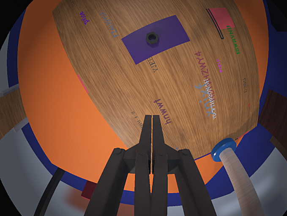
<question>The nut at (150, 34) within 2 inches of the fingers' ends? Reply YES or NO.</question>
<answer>NO</answer>
